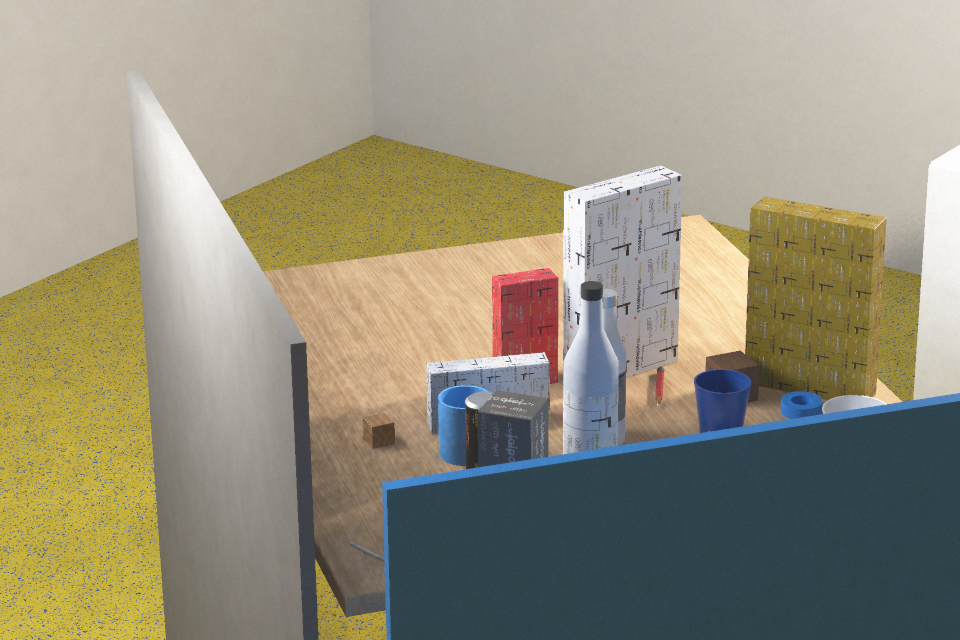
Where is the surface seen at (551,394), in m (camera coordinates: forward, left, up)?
(3.806, -0.108, -0.112)

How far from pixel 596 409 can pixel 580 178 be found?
317.5 cm

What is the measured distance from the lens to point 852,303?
3698 millimetres

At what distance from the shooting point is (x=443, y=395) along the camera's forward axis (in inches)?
142.15

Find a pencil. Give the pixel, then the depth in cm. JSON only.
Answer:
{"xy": [659, 385], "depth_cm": 380.7}

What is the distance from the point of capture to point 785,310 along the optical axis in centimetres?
375.5

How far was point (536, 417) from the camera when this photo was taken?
3270 mm

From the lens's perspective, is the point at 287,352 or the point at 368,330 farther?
the point at 368,330

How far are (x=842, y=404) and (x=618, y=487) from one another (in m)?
0.82

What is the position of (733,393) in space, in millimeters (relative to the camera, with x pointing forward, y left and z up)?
(3586, -360, -104)

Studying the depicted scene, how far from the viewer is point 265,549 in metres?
3.43

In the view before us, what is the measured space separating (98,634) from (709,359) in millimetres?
1404

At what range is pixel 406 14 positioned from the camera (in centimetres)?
677.1

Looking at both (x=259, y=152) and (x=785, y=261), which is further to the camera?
(x=259, y=152)

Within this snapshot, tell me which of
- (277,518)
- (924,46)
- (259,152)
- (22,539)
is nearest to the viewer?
(277,518)

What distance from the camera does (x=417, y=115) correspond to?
22.534 feet

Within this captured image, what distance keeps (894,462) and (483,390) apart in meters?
0.71

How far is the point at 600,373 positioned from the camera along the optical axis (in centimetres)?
343.7
